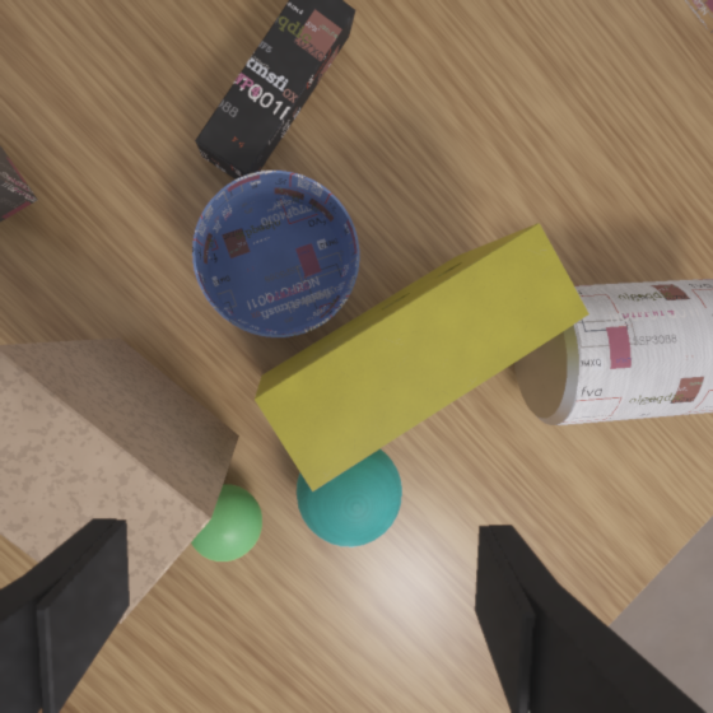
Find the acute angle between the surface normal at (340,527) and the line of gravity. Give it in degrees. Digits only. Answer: 29
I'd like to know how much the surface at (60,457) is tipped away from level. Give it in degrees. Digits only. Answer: 0
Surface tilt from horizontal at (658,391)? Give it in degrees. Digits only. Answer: 31
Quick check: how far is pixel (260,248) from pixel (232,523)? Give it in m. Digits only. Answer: 0.148
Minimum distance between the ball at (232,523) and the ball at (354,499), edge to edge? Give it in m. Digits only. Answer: 0.020
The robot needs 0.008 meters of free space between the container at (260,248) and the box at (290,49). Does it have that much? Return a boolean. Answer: False
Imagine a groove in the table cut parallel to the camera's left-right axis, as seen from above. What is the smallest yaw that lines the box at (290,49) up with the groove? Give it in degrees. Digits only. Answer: 57
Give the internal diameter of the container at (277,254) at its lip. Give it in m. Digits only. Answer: 0.078
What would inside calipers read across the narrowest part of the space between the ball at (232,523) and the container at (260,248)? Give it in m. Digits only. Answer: 0.083
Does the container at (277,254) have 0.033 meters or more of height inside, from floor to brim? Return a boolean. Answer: True
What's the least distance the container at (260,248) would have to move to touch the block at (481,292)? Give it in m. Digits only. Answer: 0.008
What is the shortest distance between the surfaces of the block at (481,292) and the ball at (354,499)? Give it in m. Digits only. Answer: 0.004
